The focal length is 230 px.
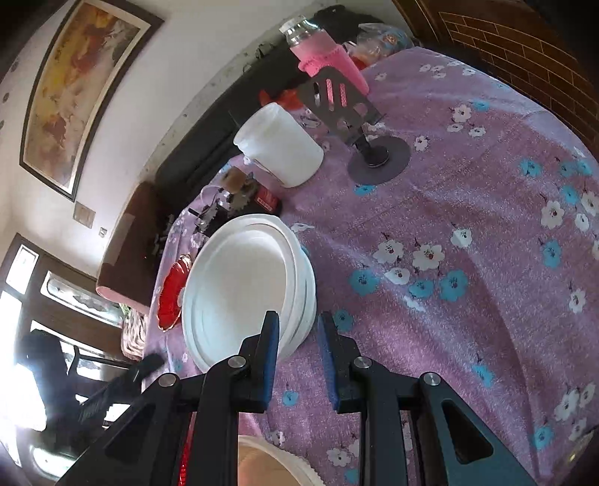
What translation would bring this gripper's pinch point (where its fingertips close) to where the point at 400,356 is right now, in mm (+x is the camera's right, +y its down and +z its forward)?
(79, 39, 22)

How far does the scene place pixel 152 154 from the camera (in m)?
1.414

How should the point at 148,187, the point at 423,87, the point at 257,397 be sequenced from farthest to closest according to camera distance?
the point at 148,187 → the point at 423,87 → the point at 257,397

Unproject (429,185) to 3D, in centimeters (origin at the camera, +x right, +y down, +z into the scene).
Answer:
(13.0, -7.0, 18.8)

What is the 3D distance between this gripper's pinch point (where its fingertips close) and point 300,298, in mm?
27

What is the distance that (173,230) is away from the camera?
663 millimetres

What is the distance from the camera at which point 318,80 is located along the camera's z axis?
18.0cm

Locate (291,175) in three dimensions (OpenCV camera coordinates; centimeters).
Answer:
(-0.7, -11.4, 30.4)

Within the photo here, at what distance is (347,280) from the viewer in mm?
207

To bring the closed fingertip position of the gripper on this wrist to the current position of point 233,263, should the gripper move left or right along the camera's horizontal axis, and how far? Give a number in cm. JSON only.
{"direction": "left", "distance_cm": 6.2}

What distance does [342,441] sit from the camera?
0.145m

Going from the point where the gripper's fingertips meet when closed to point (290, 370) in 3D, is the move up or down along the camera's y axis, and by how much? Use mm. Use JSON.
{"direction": "down", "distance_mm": 75}

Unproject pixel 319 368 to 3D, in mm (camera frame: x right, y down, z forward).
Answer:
(22, 100, 192)

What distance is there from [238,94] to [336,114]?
1220 mm

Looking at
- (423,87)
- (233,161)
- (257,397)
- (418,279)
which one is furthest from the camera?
(233,161)

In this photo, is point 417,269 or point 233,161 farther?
point 233,161

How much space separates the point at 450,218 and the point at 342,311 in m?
0.130

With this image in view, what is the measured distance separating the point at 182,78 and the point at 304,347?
5.467 feet

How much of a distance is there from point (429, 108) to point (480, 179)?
136 millimetres

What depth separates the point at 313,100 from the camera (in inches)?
7.50

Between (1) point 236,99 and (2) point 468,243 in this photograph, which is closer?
(2) point 468,243

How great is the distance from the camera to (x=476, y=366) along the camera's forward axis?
0.109 metres

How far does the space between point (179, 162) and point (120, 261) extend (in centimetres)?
77.6

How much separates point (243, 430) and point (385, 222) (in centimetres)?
27.7

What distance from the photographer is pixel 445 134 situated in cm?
18.8

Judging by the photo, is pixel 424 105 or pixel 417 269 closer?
pixel 417 269

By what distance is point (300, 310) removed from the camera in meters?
0.153
